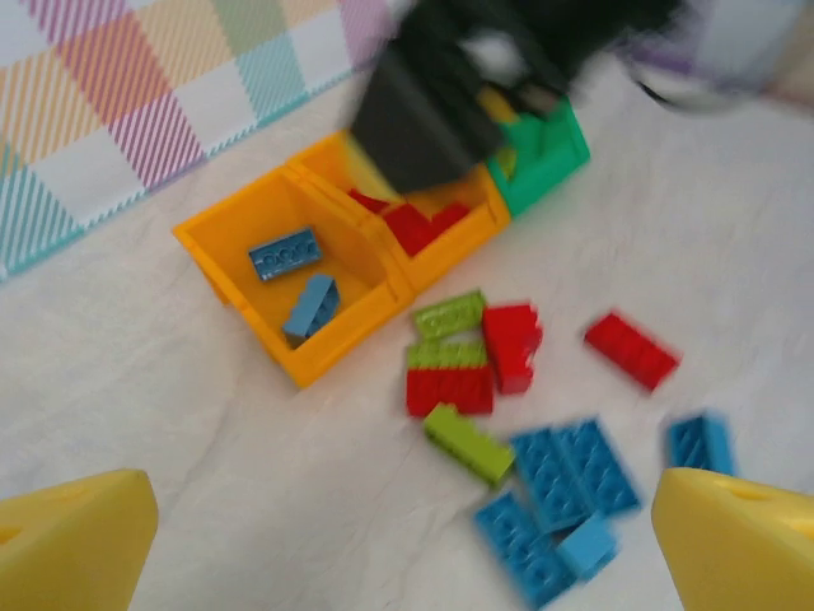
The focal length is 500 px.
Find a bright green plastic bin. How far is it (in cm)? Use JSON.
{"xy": [552, 149], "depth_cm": 51.6}
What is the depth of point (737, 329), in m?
0.40
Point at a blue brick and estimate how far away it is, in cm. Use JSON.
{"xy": [524, 550], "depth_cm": 29.9}
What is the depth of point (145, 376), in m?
0.43
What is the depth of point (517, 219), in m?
0.50
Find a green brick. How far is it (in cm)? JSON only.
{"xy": [490, 458], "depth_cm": 32.5}
